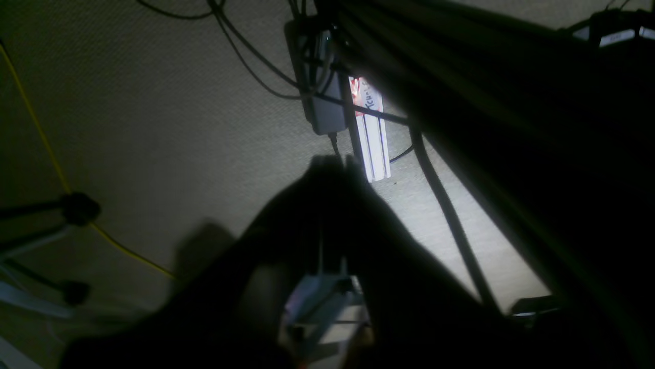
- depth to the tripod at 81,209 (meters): 0.738
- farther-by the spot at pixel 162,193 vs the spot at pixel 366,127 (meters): 0.103
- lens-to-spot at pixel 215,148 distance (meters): 0.687
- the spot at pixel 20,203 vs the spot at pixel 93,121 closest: spot at pixel 93,121
